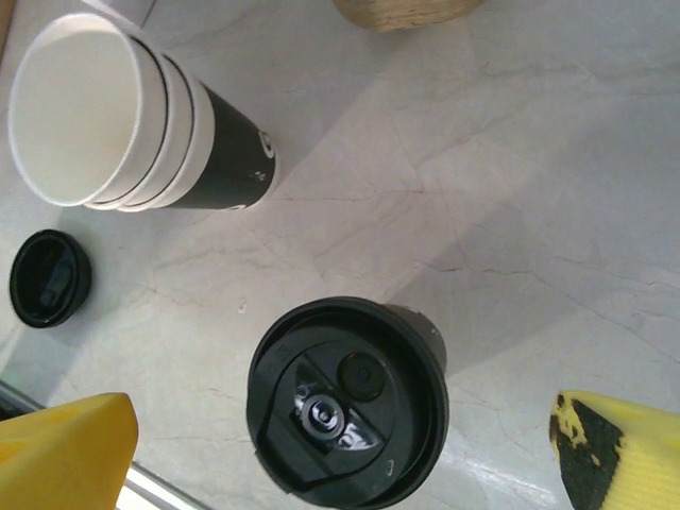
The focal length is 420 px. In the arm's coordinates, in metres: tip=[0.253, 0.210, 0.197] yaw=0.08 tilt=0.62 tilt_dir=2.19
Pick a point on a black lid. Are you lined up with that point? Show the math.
Black lid: at (347, 403)
Going straight down, the gripper lands at: (406, 358)
Offset right in the picture: about -0.021 m
Offset up in the picture: about -0.017 m
Picture right, in the arm's axes = (cos(yaw), sin(yaw)) = (cos(0.08), sin(0.08)) = (0.997, 0.080)
Picture up, in the arm's axes = (-sin(yaw), cos(yaw)) = (-0.080, 0.997)
Move = offset right * picture right + offset up * picture up = -0.021 * (0.997, 0.080) + (-0.017) * (-0.080, 0.997) = (-0.020, -0.019) m
New position = tip + move = (0.253, 0.210) + (-0.020, -0.019) = (0.233, 0.191) m
Length of the move = sqrt((-0.020)^2 + (-0.019)^2) = 0.028 m
Lined up (within 0.02 m)? 0.028 >= 0.02, so no
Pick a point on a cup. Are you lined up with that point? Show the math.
Cup: at (88, 108)
Going straight down, the gripper lands at: (406, 358)
Offset right in the picture: about -0.172 m
Offset up in the picture: about 0.128 m
Picture right, in the arm's axes = (cos(yaw), sin(yaw)) = (cos(0.08), sin(0.08)) = (0.997, 0.080)
Picture up, in the arm's axes = (-sin(yaw), cos(yaw)) = (-0.080, 0.997)
Move = offset right * picture right + offset up * picture up = -0.172 * (0.997, 0.080) + 0.128 * (-0.080, 0.997) = (-0.182, 0.114) m
New position = tip + move = (0.253, 0.210) + (-0.182, 0.114) = (0.071, 0.324) m
Length of the move = sqrt((-0.182)^2 + 0.114^2) = 0.215 m
Lined up (within 0.02 m)? 0.215 >= 0.02, so no
